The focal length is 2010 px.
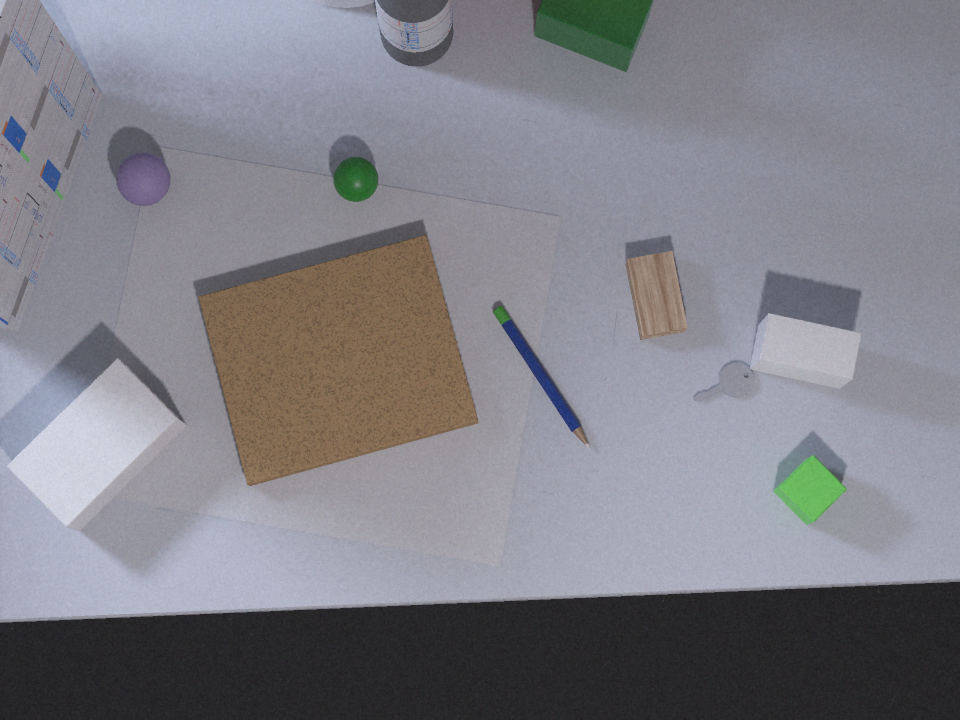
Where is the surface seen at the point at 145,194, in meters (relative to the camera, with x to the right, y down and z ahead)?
(-0.264, -0.131, 1.586)

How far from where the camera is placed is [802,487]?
1554 millimetres

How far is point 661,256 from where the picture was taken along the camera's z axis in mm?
1596

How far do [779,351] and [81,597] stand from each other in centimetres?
57.7

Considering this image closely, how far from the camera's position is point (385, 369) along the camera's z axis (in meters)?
1.581

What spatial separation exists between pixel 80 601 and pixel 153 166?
34.7 cm

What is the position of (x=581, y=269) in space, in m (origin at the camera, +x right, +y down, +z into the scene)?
(0.082, -0.073, 1.616)

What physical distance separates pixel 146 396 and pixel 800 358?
1.655 feet

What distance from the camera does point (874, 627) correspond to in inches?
97.09

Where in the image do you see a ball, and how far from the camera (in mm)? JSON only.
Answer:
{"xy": [355, 179], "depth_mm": 1588}

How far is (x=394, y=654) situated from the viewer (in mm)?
2459

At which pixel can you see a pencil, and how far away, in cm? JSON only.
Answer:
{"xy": [540, 373], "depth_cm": 159.4}

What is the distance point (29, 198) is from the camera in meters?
1.521

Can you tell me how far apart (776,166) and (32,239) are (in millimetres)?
595

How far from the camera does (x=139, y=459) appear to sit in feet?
5.092

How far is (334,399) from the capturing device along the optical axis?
5.175ft
